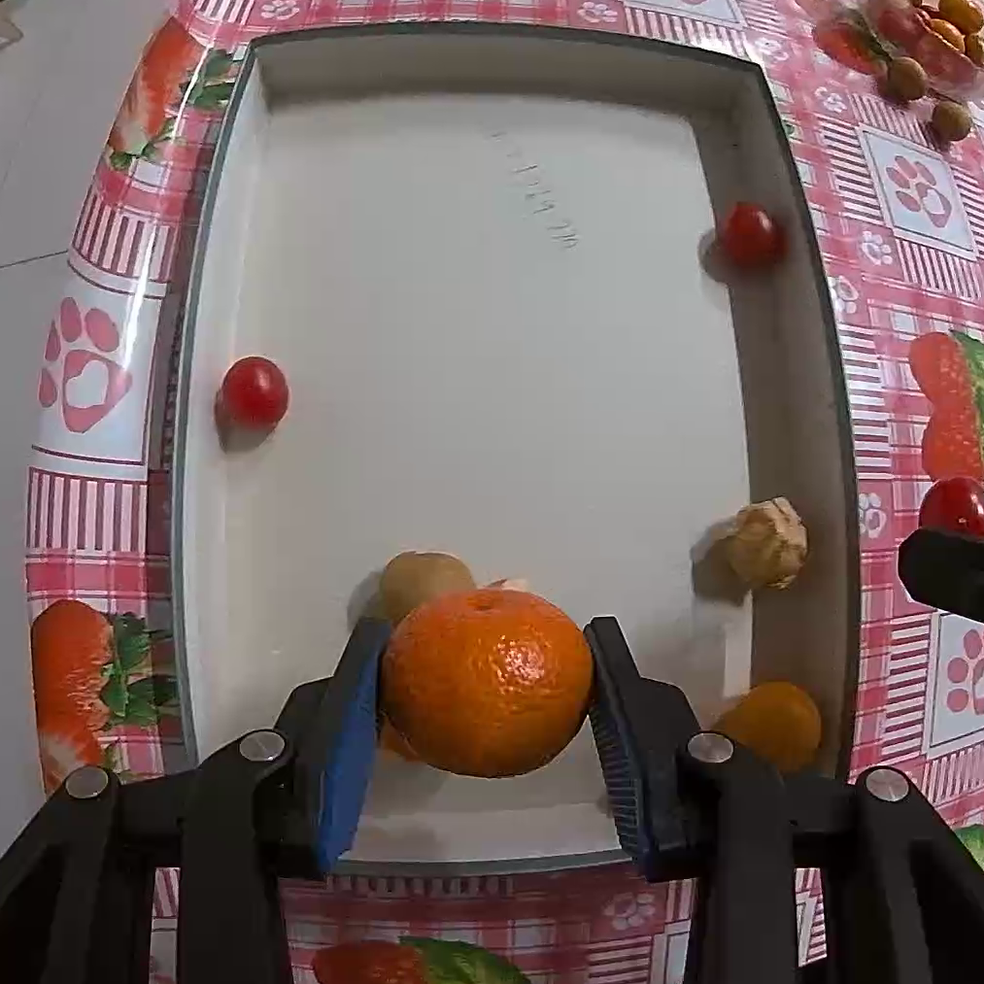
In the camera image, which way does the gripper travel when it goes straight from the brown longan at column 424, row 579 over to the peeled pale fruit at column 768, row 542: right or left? Right
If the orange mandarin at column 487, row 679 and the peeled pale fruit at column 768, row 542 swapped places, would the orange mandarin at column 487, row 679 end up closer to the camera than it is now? No
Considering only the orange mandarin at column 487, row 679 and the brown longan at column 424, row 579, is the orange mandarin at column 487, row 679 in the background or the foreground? The foreground
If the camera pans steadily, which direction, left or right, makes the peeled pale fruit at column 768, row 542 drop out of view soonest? Left
